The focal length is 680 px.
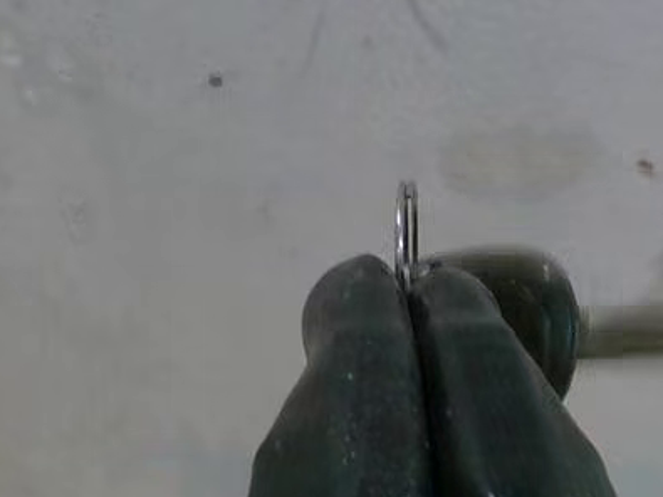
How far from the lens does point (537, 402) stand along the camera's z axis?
0.065 metres

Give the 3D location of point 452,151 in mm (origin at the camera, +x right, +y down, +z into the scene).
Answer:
(70, -55, 391)

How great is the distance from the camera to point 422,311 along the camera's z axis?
0.082 metres

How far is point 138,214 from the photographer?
0.490 meters

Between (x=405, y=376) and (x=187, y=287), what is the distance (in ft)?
1.455

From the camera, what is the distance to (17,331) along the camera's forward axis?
576 mm

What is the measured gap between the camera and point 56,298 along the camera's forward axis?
548mm

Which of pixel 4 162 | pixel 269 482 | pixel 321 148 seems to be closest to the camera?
pixel 269 482

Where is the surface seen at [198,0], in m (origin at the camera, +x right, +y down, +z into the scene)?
(-0.080, -0.149, 0.419)

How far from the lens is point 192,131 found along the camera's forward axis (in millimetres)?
451

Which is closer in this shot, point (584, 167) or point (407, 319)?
point (407, 319)

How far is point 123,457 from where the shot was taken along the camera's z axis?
0.581m

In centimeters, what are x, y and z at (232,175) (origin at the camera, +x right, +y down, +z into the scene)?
(-6.4, -4.7, 45.1)

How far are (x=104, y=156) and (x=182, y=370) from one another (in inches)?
6.63

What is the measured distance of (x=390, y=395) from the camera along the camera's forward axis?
6.5 cm

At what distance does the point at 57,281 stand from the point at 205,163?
0.579ft

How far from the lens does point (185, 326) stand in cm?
51.0

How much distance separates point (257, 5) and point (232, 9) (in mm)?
17

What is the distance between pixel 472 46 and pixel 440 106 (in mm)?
37

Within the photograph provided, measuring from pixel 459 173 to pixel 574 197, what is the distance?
0.216ft

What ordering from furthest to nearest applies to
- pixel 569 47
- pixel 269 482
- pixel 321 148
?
1. pixel 321 148
2. pixel 569 47
3. pixel 269 482

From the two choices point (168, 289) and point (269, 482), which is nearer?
point (269, 482)

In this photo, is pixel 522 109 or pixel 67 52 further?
pixel 67 52
